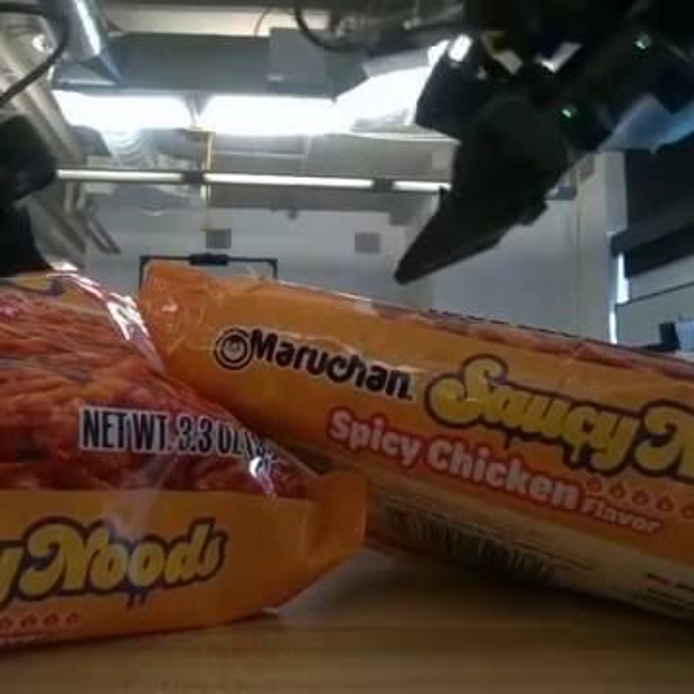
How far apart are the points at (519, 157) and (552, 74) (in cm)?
11.4
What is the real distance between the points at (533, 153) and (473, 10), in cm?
15.9
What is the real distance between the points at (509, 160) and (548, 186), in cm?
3.7
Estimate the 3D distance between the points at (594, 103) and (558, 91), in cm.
2.3
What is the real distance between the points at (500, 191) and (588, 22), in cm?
15.5
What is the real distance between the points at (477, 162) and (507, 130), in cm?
4.0
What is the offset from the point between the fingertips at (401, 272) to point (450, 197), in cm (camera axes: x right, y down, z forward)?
2.1, -4.1, -3.9
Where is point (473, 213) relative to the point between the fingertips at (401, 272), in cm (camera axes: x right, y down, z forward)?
3.6, -3.2, -3.8
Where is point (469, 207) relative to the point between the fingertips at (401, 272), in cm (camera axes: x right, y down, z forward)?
3.3, -3.6, -3.7
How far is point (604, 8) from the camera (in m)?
0.396
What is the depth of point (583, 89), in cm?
38.4
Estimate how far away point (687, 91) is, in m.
0.392
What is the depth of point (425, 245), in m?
0.396
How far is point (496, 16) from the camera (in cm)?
41.1
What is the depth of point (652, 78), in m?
0.386
